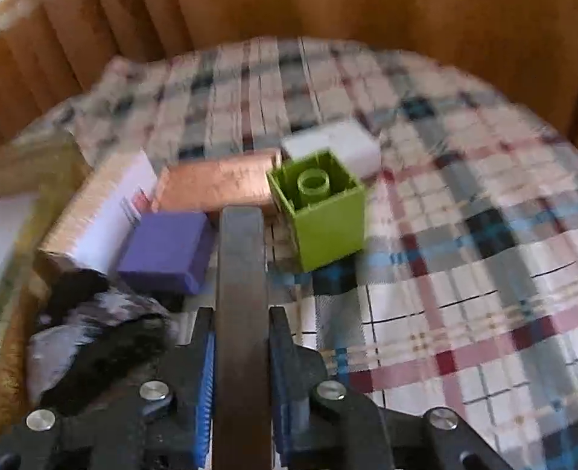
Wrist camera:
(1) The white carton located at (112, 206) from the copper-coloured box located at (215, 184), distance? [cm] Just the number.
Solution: 5.6
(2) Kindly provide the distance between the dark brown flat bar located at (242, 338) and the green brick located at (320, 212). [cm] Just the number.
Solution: 6.2
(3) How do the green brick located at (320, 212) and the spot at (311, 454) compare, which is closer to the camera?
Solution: spot at (311, 454)
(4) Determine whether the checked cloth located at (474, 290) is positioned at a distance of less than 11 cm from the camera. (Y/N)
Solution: N.
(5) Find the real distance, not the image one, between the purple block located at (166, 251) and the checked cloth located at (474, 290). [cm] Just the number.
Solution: 14.1
